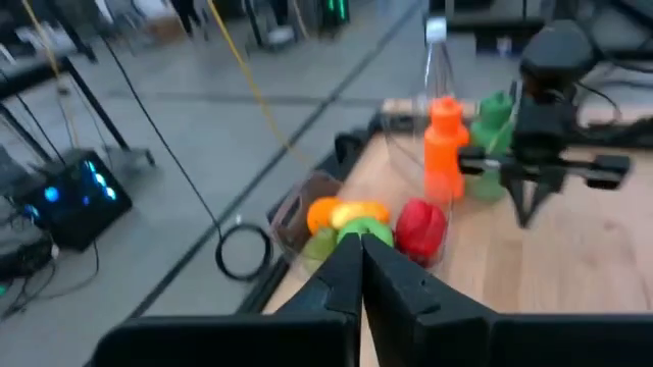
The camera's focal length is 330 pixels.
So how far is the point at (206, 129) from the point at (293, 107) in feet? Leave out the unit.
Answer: 2.7
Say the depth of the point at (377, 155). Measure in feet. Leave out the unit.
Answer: 2.5
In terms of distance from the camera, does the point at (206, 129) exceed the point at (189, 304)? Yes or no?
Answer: yes
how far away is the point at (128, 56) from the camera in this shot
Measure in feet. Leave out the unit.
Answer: 18.1
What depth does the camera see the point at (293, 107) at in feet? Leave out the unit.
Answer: 9.8
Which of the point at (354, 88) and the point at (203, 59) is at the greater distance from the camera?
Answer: point at (203, 59)
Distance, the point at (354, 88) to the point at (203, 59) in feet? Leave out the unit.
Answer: 9.3
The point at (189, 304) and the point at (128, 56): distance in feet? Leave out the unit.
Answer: 18.2
